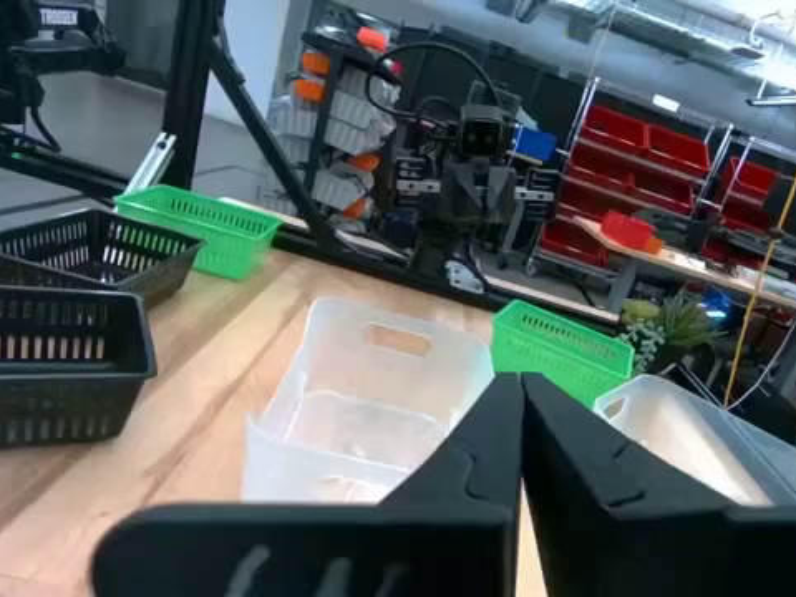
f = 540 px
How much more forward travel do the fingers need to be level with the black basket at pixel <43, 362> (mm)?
218 millimetres
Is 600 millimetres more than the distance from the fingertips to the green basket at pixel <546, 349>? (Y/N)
Y
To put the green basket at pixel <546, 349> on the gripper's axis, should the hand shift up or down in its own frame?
down
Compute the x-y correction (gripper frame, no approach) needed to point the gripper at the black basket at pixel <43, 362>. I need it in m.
0.288 metres left; 0.106 metres down
